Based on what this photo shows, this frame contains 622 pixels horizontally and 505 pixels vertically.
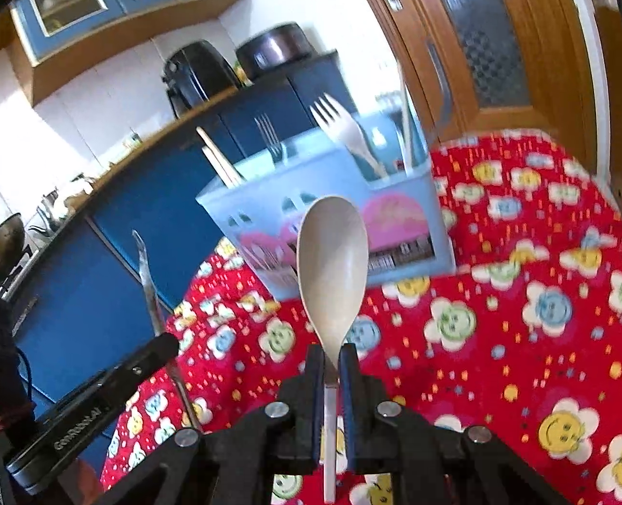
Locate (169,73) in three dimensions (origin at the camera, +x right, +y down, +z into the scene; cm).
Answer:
(-53.2, -67.8, 86.6)

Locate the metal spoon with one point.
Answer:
(148, 281)

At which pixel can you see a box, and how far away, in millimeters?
[336,176], 193 millimeters

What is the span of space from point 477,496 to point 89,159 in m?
1.29

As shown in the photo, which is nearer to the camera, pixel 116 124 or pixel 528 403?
pixel 528 403

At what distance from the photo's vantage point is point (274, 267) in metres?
0.27

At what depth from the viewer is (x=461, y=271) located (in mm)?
230

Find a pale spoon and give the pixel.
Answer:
(332,271)

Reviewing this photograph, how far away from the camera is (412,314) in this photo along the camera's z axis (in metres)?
0.21

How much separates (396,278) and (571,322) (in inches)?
5.79

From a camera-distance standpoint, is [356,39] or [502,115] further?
[356,39]

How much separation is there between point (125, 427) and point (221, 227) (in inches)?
10.95

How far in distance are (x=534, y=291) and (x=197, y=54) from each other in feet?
3.86

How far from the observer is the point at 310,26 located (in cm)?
112.1

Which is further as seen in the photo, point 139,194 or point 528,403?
point 139,194

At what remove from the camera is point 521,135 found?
319 millimetres

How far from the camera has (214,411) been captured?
0.23 m

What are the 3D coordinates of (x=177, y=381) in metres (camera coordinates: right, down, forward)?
(-0.095, 0.087, 0.178)

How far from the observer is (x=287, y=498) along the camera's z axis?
0.14 m

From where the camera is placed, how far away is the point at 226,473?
0.153 feet
